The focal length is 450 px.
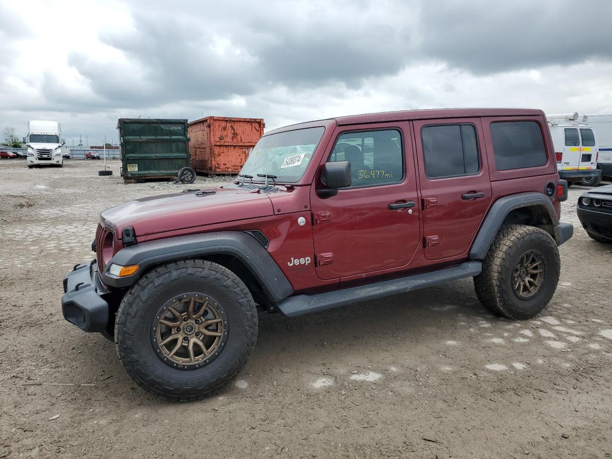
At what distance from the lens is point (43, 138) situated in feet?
92.7

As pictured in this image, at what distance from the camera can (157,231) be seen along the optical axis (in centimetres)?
301

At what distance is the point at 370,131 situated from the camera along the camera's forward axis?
3.71 m

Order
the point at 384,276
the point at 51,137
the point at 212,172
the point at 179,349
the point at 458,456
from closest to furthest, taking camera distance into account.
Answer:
the point at 458,456 < the point at 179,349 < the point at 384,276 < the point at 212,172 < the point at 51,137

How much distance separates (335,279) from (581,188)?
595 inches

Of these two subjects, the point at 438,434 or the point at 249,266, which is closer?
the point at 438,434

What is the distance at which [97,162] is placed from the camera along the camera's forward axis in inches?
1663

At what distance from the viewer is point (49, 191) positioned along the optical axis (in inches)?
571

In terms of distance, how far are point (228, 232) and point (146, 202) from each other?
2.95 ft

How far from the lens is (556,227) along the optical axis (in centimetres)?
450

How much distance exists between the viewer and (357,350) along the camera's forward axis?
3.74 meters

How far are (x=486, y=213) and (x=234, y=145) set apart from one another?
1468 cm

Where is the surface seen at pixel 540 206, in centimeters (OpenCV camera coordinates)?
(231, -23, 447)

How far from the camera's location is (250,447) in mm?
2547

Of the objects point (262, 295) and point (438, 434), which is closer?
point (438, 434)

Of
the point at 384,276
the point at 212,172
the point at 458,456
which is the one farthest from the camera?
the point at 212,172

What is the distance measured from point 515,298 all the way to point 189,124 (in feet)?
58.4

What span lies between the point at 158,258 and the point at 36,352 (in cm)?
174

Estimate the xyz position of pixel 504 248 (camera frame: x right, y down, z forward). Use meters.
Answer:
(1.80, 0.17, 4.10)

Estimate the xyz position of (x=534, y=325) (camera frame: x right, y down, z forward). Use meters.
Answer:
(2.11, 0.88, 4.17)

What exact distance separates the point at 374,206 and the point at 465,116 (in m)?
1.34

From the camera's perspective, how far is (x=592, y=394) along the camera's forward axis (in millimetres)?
3008

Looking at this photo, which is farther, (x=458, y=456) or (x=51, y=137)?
(x=51, y=137)
